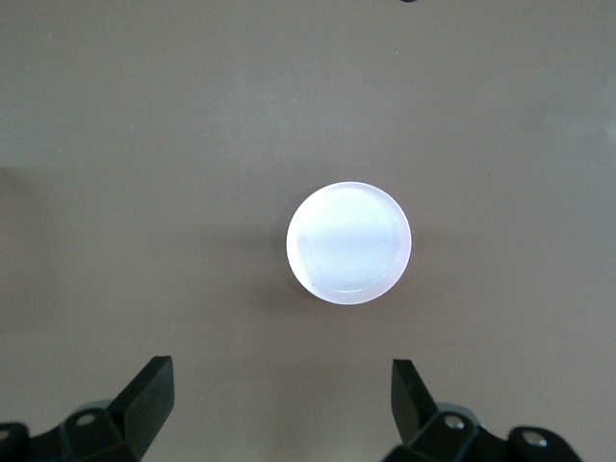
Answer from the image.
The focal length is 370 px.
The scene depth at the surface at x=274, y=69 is 52.8 centimeters.
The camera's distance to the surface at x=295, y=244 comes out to 56.1 centimeters.
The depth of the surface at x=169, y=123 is 53.7 centimeters.
